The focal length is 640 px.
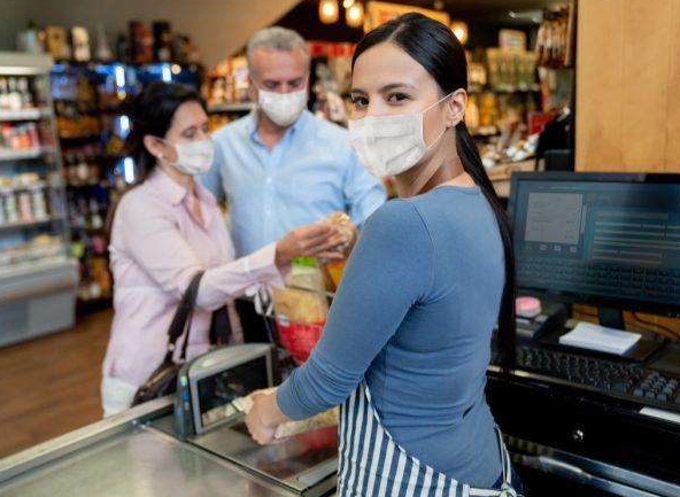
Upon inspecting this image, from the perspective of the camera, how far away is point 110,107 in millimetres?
6957

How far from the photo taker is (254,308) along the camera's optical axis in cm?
199

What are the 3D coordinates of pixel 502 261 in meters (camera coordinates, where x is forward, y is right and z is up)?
(1.13, 0.29, -0.02)

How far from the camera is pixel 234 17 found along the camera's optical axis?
8.21 m

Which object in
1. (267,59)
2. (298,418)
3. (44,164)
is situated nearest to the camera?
(298,418)

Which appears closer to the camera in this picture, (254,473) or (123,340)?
(254,473)

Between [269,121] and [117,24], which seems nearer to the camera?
[269,121]

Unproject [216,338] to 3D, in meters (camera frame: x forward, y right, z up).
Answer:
(1.98, -0.38, -0.28)

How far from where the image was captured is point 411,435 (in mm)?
1061

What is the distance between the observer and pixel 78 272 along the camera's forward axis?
6.62 m

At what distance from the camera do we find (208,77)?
7698 mm

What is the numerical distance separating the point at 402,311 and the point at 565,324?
1.06 meters

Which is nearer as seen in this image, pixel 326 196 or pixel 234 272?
pixel 234 272

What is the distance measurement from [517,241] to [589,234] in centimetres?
20

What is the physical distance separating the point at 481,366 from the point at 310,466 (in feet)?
1.53

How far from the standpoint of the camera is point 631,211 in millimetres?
1654

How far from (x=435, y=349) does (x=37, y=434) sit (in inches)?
147

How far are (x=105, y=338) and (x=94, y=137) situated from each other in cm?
242

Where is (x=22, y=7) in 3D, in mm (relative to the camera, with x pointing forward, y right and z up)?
(6435, -3174, 2411)

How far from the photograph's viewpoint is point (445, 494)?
3.51 ft

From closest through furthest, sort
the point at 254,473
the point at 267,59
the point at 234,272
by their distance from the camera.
1. the point at 254,473
2. the point at 234,272
3. the point at 267,59

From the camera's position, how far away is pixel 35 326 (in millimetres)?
5951

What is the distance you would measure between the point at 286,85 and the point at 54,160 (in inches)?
176
